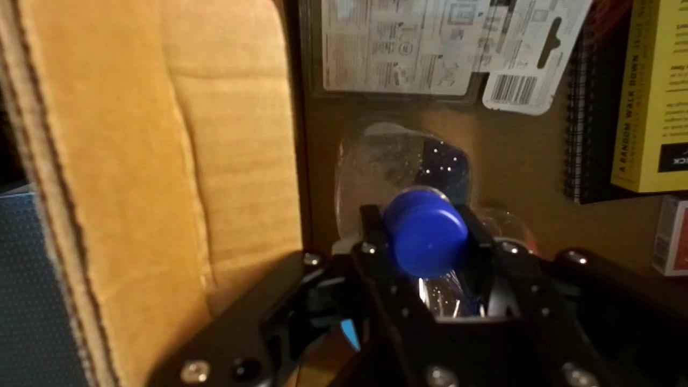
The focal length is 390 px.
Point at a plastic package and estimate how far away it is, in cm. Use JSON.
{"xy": [398, 49], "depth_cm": 26.6}
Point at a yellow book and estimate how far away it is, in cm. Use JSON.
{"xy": [655, 97], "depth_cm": 25.9}
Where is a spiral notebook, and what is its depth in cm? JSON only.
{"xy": [586, 123], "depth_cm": 29.4}
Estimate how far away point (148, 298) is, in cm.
8.1
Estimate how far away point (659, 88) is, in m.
0.257
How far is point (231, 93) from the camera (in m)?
0.103
